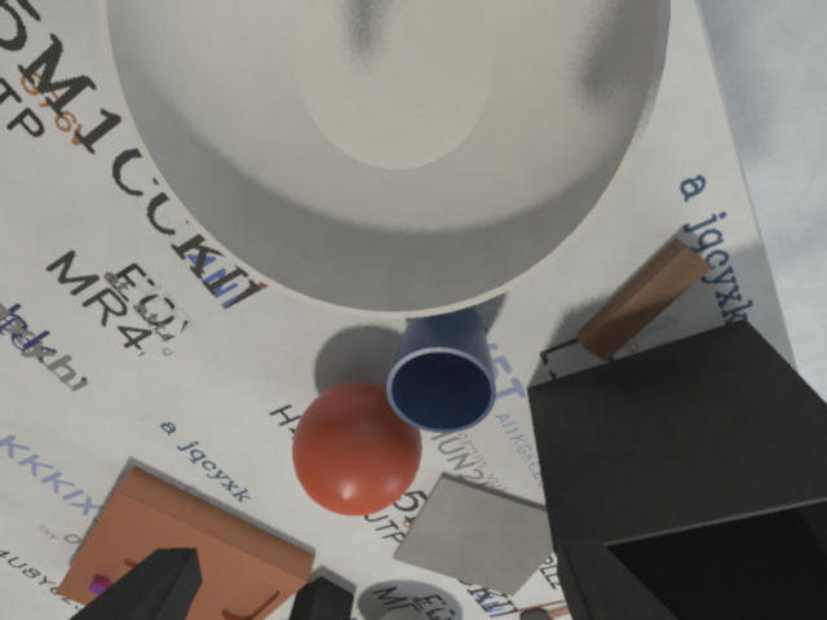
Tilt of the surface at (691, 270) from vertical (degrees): 90
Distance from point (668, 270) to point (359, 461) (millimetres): 160
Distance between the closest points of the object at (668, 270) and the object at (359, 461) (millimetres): 90
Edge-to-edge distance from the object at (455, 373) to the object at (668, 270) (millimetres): 44
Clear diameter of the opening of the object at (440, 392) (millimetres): 43
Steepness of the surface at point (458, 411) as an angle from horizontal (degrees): 87
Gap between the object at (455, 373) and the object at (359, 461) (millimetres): 10
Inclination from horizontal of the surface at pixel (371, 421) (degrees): 70
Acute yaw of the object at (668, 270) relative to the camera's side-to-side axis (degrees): 57
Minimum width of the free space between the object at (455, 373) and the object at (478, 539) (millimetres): 84
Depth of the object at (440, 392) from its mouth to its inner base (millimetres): 43
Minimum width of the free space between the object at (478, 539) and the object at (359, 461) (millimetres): 42
